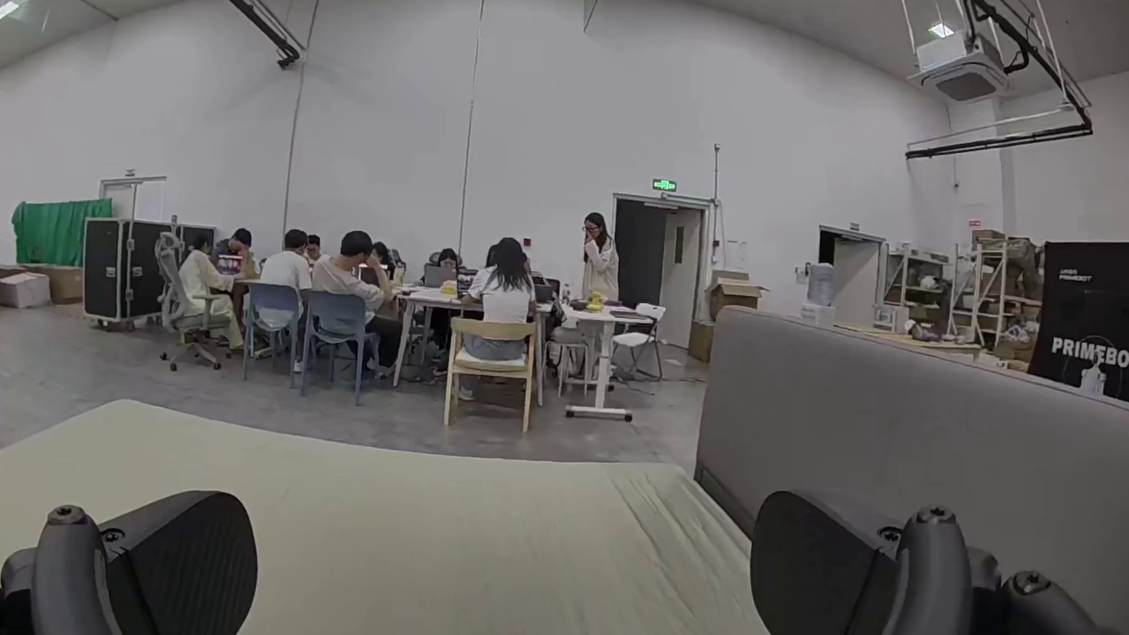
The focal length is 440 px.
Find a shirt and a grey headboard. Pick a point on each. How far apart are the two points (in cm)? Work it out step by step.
Shirt: at (327, 278), depth ≈ 290.9 cm
Grey headboard: at (785, 411), depth ≈ 81.1 cm
Offset in the image plane ≈ 184.1 cm
Depth offset = 290.9 − 81.1 = 209.8 cm
Total distance = √(offset in the image plane² + depth offset²) = √(184.1² + 209.8²) = 279.1 cm
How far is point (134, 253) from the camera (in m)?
4.000
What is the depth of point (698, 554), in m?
0.788
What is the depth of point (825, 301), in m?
3.869
